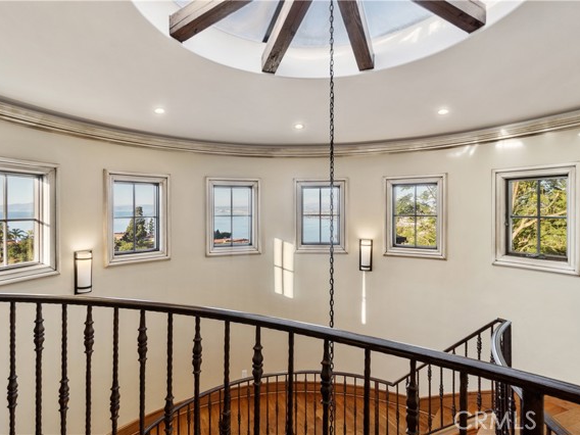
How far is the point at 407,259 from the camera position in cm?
427

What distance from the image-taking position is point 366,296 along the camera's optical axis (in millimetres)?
4460

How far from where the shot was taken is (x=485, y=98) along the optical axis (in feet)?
8.81

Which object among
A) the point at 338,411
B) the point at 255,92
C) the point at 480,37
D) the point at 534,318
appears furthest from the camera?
the point at 338,411

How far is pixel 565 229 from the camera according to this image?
3.25 m

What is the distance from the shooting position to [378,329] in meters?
4.40

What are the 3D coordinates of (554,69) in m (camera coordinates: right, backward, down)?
(1.79, -2.19, -1.00)

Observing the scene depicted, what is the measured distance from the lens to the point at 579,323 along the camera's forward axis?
3084 mm

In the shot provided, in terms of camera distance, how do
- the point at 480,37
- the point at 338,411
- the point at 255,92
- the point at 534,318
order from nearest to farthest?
1. the point at 480,37
2. the point at 255,92
3. the point at 534,318
4. the point at 338,411

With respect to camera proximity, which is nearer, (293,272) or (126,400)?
(126,400)

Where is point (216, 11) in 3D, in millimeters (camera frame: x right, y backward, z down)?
(-381, -1631, -1068)

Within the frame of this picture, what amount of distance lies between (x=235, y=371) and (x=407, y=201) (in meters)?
3.35

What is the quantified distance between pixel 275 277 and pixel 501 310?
2787 mm

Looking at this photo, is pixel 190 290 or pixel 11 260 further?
pixel 190 290

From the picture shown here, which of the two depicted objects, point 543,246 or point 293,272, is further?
point 293,272

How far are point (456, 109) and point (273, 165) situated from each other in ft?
7.94

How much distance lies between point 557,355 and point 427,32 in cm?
334

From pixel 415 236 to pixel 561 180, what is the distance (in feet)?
5.33

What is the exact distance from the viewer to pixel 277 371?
4.61 metres

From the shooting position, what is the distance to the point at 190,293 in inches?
163

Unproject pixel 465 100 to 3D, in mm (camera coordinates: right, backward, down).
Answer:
(1486, -2724, -994)

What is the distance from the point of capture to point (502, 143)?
358 cm

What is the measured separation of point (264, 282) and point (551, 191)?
139 inches
